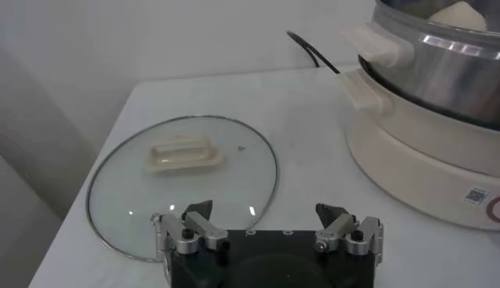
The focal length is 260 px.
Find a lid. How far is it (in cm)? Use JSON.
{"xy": [134, 191], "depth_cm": 37.0}
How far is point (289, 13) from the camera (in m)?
0.574
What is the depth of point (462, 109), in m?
0.247
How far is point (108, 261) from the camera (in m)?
0.303
